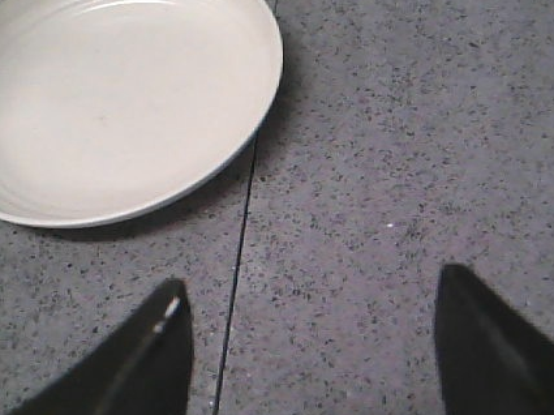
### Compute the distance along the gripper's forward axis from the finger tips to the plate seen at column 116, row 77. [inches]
Roughly 10.7 in.

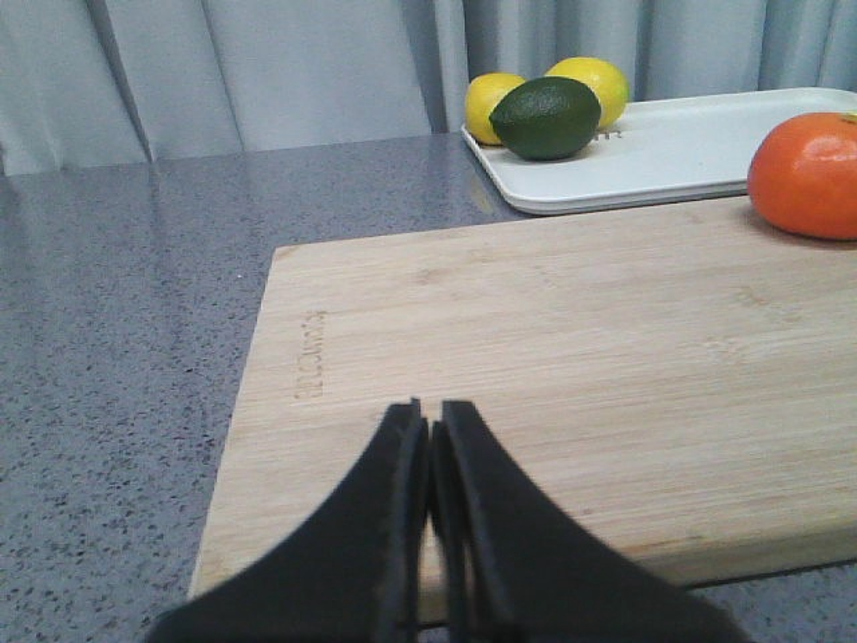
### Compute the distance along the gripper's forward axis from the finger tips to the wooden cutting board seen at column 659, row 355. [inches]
Roughly 4.7 in.

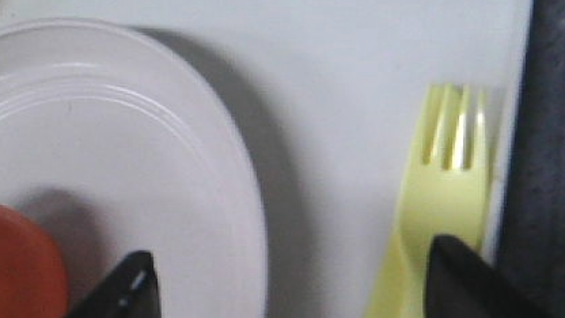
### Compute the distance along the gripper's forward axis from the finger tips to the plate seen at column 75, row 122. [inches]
Roughly 5.4 in.

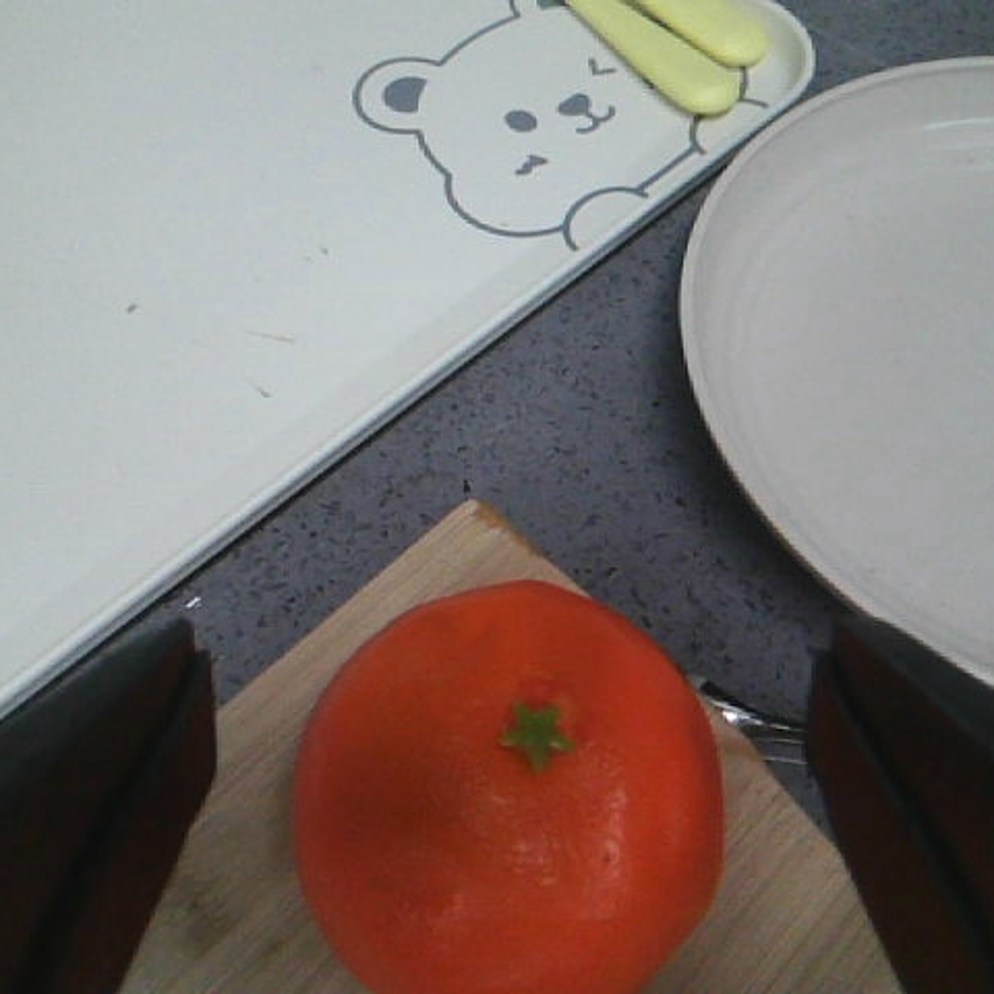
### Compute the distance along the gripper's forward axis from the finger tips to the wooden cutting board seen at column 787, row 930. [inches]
Roughly 1.8 in.

